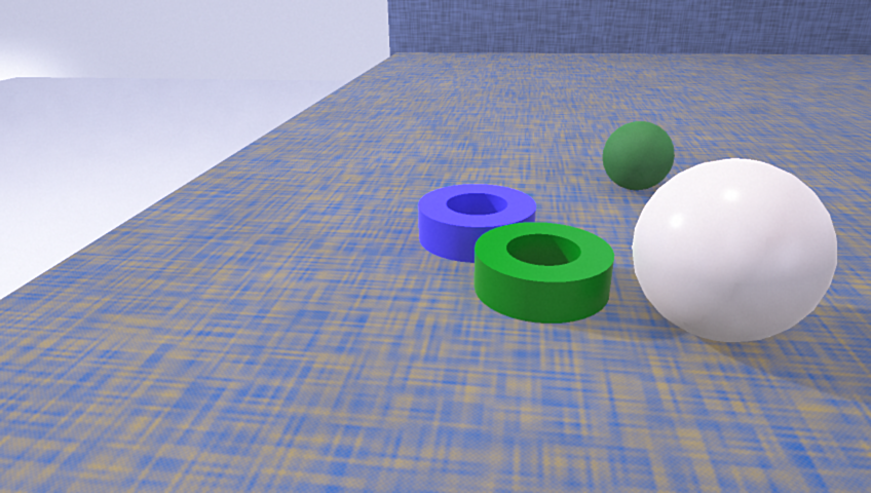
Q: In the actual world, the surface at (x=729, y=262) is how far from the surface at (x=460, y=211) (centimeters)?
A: 16 centimetres.
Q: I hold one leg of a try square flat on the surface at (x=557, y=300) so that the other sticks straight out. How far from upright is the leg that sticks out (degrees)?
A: 90°.
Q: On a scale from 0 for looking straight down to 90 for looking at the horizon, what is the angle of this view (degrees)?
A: 65°.
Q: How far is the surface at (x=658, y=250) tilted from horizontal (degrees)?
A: 77°.
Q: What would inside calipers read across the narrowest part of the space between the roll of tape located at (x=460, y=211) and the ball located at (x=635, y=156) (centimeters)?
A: 8 centimetres.
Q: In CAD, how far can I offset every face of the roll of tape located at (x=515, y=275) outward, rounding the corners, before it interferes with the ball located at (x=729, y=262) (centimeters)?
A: 1 centimetre.
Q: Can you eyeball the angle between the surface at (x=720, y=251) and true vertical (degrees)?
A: 25°.
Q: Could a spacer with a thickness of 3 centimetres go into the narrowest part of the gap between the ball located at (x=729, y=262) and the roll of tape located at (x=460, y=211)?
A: Yes.
